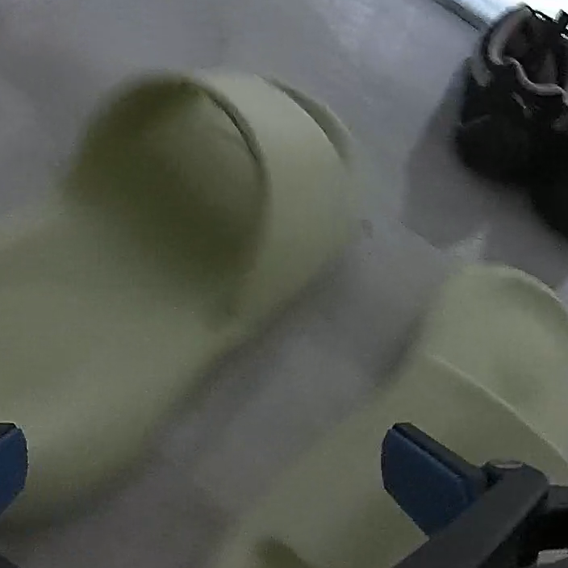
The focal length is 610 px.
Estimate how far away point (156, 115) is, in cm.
22.5
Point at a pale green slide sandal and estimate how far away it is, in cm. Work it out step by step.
Position in the image: (204, 199)
Edge pixels: (40, 207), (195, 383)
Size in the image = √((195 - 40)² + (383 - 207)²) = 235 px
Real size ≈ 8.8 cm
Distance from the camera = focal length × real size / size in the image = 610 × 8.8 / 235 = 22.8 cm
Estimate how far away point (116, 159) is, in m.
0.228
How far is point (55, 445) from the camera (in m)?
0.179
